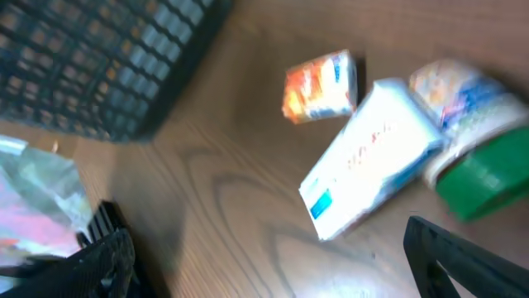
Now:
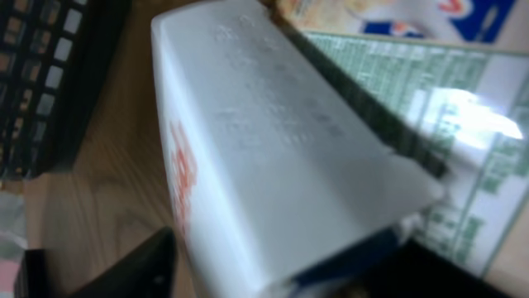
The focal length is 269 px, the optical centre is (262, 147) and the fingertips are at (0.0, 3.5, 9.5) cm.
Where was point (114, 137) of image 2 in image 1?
[207, 121]
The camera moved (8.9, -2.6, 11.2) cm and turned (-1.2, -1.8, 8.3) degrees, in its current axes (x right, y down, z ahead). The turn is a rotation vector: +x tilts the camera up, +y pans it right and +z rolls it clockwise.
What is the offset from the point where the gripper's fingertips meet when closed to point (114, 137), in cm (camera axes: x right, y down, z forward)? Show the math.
In image 1: (207, 121)
Lens distortion: small
Corrected for the turn = (207, 121) rotated by (1.2, 1.8, -8.3) degrees = (212, 123)
Shift in x = 212 - 114 = 98 px
Pixels from centre = 212 - 262 = -50 px
Depth = (focal length * move right - pixels from centre * move ahead) / shift = (269 * 8.9 - (-50) * 11.2) / 98 = (2394.1 - (-560)) / 98 = 2954.1 / 98 = 30.1 cm
Right of the camera = (x - centre x) * depth / focal length = (114 - 262) * 30.1 / 269 = -16.6 cm
Down from the camera = (y - centre y) * depth / focal length = (137 - 147) * 30.1 / 269 = -1.1 cm
From the fingertips = (right, down, depth) - fingertips = (-16.6, -1.1, 30.1) - (0.0, 3.5, 9.5) = (-16.6, -4.6, 20.6) cm
Between the fingers? no
